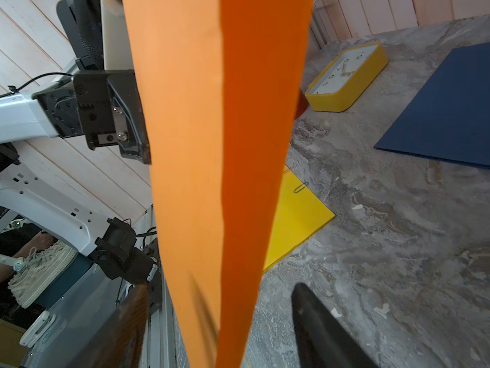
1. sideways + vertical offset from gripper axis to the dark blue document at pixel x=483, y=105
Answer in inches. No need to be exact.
Go 13 in to the right and 1 in up.
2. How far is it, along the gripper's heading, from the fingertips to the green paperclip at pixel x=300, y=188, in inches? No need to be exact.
It's 11 in.
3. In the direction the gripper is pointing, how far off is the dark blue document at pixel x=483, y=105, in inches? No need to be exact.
Estimated 9 in.
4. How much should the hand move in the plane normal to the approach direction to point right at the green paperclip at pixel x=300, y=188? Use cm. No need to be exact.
To center the green paperclip at pixel x=300, y=188 on the tool axis, the gripper moves 14 cm to the right and 12 cm down.
